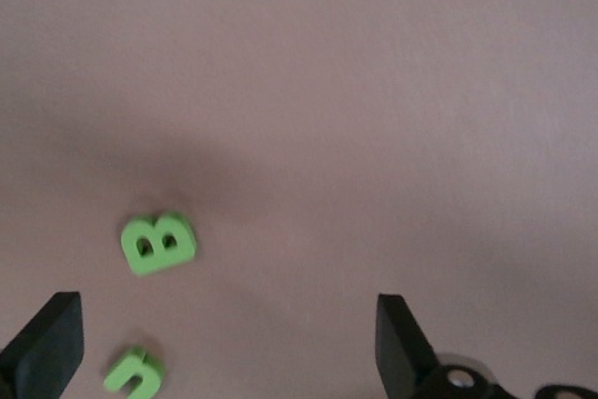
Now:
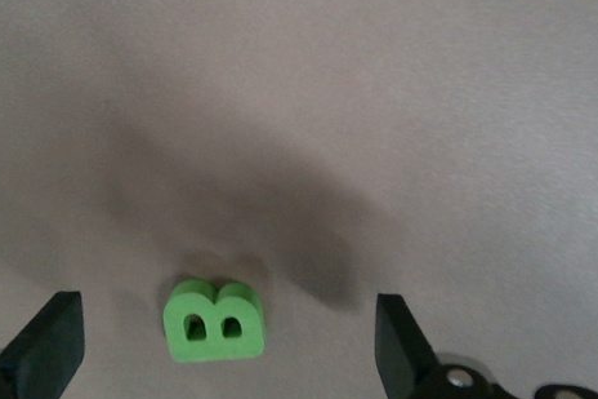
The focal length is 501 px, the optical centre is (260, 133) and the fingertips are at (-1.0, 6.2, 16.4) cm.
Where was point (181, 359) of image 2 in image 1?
[139, 272]
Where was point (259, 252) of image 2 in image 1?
[182, 189]
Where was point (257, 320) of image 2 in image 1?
[186, 233]
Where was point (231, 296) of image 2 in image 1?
[166, 219]
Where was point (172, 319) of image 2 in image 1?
[127, 244]
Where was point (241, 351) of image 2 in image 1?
[179, 257]
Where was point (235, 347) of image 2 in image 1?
[174, 255]
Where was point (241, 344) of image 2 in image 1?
[178, 252]
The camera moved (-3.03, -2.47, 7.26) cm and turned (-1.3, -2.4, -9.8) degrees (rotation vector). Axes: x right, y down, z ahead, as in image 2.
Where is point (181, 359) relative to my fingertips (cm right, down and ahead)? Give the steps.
In image 1: (139, 272)
Lens distortion: small
With the camera's turn undone = (139, 272) rotated by (1.3, 2.4, 9.8) degrees = (141, 238)
Parallax in y = 238 - 359 = -121 px
Pixels from centre = 238 - 133 = 105 px
Depth = (focal length · move down - pixels from centre · move ahead) / parallax = (501 · (-2.47) - 105 · 7.26) / (-121) = (-1237.47 - 762.3) / (-121) = -1999.77 / (-121) = 16.5 cm
Right of the camera = (x - centre x) · depth / focal length = (181 - 260) · 16.5 / 501 = -2.6 cm
Down from the camera = (y - centre y) · depth / focal length = (359 - 133) · 16.5 / 501 = 7.4 cm
Offset = (right, down, depth) - fingertips = (-2.6, 7.4, 16.5) - (-1.0, 6.2, 16.4) = (-1.6, 1.2, 0.1) cm
Between the fingers? maybe
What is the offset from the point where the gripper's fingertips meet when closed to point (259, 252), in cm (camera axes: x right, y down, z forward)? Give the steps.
In image 1: (182, 189)
Lens distortion: small
With the camera's turn undone = (182, 189) rotated by (1.3, 2.4, 9.8) degrees = (196, 165)
Parallax in y = 165 - 252 = -87 px
Pixels from centre = 165 - 133 = 32 px
Depth = (focal length · move down - pixels from centre · move ahead) / parallax = (501 · (-2.47) - 32 · 7.26) / (-87) = (-1237.47 - 232.32) / (-87) = -1469.79 / (-87) = 16.9 cm
Right of the camera = (x - centre x) · depth / focal length = (259 - 260) · 16.9 / 501 = 0.0 cm
Down from the camera = (y - centre y) · depth / focal length = (252 - 133) · 16.9 / 501 = 4.0 cm
Offset = (right, down, depth) - fingertips = (0.0, 4.0, 16.9) - (-1.0, 6.2, 16.4) = (1.0, -2.2, 0.5) cm
Between the fingers? no
